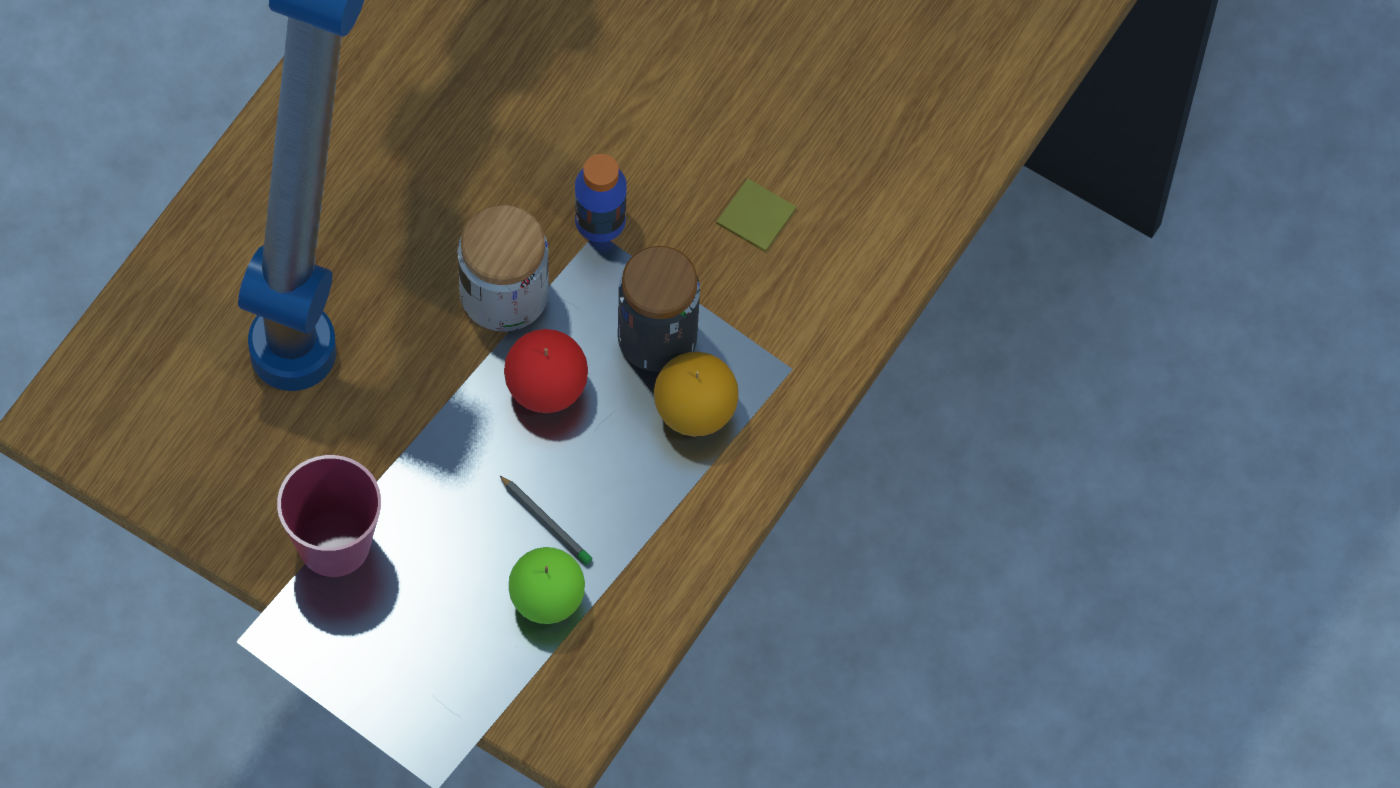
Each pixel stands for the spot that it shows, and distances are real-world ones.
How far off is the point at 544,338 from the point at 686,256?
0.141 meters

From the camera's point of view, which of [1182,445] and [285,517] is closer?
[285,517]

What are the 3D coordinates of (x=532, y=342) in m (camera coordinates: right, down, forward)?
(-0.142, -0.044, 3.989)

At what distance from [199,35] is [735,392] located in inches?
51.00

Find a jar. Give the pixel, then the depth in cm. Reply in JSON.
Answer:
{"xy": [503, 268], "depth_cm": 397.2}

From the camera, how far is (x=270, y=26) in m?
5.096

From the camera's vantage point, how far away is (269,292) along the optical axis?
390.7cm

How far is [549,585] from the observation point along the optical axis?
390.2 centimetres

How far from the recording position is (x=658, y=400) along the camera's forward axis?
13.092 feet

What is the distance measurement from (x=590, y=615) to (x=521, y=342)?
0.241 meters

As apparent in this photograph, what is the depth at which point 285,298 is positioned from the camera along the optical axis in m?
3.905

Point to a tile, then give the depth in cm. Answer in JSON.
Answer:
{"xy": [756, 215], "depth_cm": 411.0}

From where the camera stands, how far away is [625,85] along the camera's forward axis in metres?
4.166

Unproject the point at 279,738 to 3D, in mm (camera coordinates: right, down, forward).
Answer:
(-425, 348, 4755)

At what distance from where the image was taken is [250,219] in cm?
410.1

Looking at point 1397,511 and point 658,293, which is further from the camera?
point 1397,511

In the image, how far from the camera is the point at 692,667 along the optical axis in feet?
15.743

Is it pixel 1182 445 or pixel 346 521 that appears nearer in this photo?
pixel 346 521

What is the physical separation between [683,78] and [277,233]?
0.479 metres
